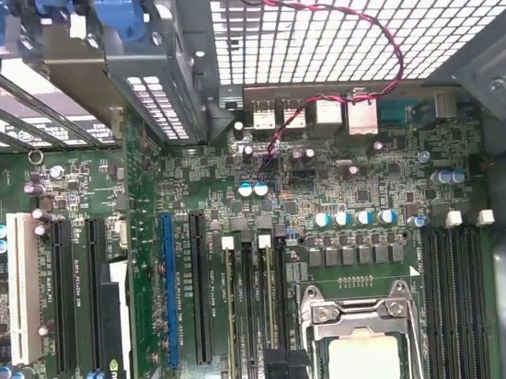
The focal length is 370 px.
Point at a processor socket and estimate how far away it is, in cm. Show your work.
Position in the image: (364, 353)
Edge pixels: (305, 348), (419, 341)
Span in the image = √((419 − 305)² + (348 − 341)²) = 114 px
Physical span ≈ 7.0 cm
Depth = focal length × physical span / span in the image = 370 × 7.0 / 114 = 22.7 cm
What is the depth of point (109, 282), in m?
0.153
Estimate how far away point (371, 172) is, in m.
0.231
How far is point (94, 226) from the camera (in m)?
0.212
